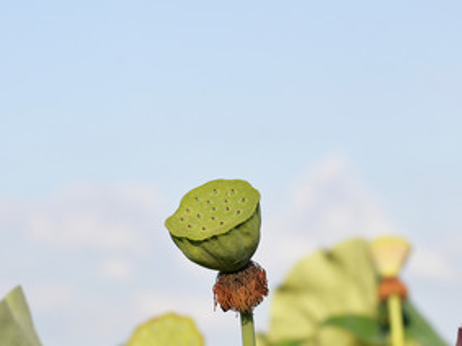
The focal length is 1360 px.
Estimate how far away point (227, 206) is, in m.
0.979
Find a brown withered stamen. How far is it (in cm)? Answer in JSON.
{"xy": [240, 289], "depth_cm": 96.6}
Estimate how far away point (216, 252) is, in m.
0.969
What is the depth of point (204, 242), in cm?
96.6
